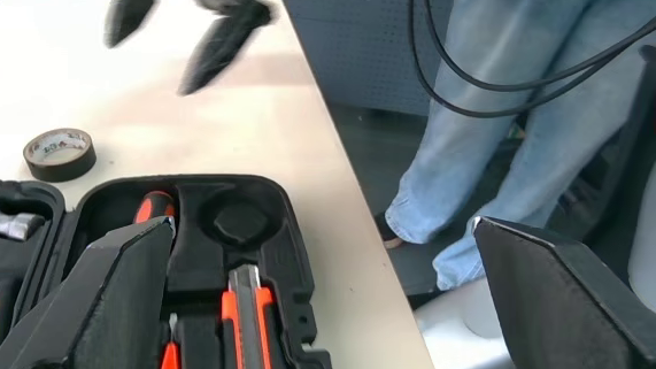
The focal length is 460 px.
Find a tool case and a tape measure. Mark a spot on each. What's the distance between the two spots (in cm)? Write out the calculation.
Tool case: at (236, 220), depth ≈ 30.1 cm
Tape measure: at (60, 155), depth ≈ 35.8 cm
Offset across the image ≈ 15.4 cm
Depth offset = 35.8 - 30.1 = 5.7 cm
Straight-line distance = √(offset across the image² + depth offset²) = √(15.4² + 5.7²) = 16.4 cm
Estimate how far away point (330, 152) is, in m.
0.393
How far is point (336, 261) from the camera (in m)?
0.301
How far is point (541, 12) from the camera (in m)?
0.725
